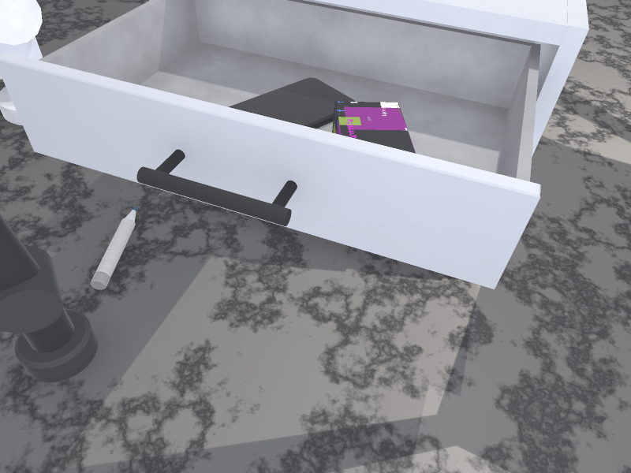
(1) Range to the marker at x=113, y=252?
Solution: Around 22.9 inches.
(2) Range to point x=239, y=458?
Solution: Around 17.1 inches.
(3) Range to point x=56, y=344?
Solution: Around 18.1 inches.
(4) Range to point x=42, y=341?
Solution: Around 17.6 inches.
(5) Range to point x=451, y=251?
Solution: Around 11.9 inches.
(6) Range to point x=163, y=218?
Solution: Around 25.7 inches.
